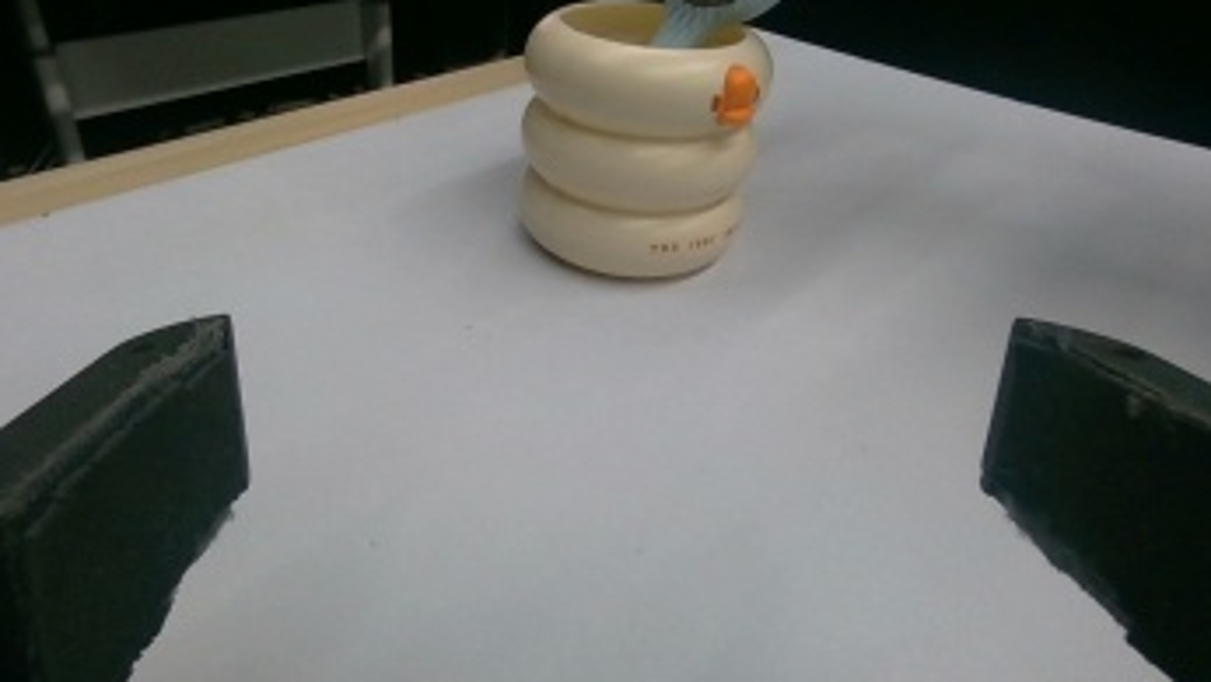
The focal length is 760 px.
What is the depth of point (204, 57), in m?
1.657
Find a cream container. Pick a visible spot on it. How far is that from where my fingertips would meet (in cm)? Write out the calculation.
Where the fingertips would meet: pixel (610, 344), depth ≈ 11.4 cm
Cream container: pixel (635, 127), depth ≈ 29.1 cm
Forward = object depth - fingertip depth = 29.1 - 11.4 = 17.7 cm
Right of the fingertips ≈ 2.4 cm
Down from the fingertips ≈ -7.1 cm
Distance = √(forward² + right² + down²) = √(17.7² + 2.4² + (-7.1)²) = 19.2 cm
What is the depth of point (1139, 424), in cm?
7.2
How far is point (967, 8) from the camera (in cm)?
77.2
